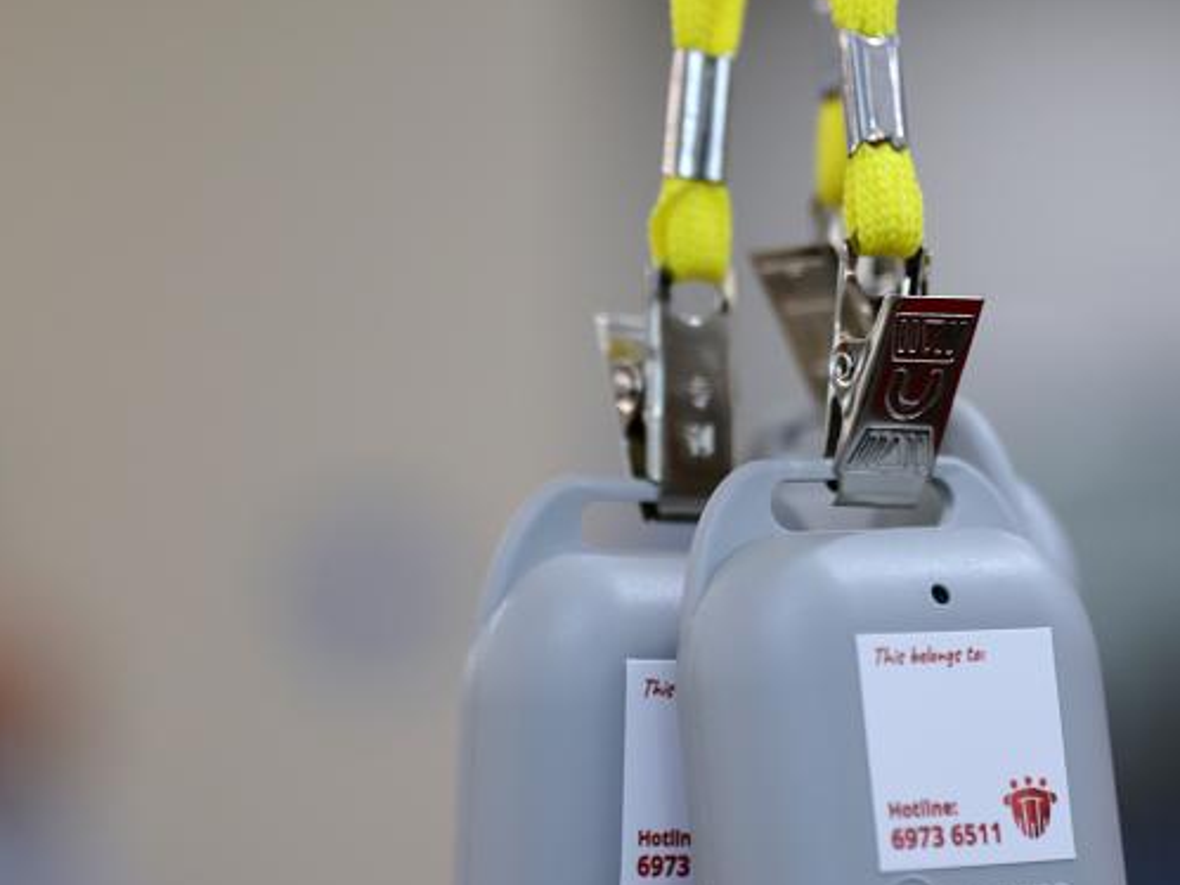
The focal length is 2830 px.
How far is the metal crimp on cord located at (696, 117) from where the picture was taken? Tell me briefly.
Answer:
30.8 cm or so.
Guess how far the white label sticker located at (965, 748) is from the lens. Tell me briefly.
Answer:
Approximately 26.1 cm.
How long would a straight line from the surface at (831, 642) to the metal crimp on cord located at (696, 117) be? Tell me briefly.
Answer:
That's roughly 7.6 cm.
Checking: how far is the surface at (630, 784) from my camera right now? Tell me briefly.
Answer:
Close to 27.8 cm.
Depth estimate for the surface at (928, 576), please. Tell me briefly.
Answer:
Somewhere near 26.5 cm.
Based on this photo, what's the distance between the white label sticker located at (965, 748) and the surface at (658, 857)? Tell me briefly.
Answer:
Just about 3.4 cm.
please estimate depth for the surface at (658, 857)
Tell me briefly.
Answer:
27.7 cm or so.
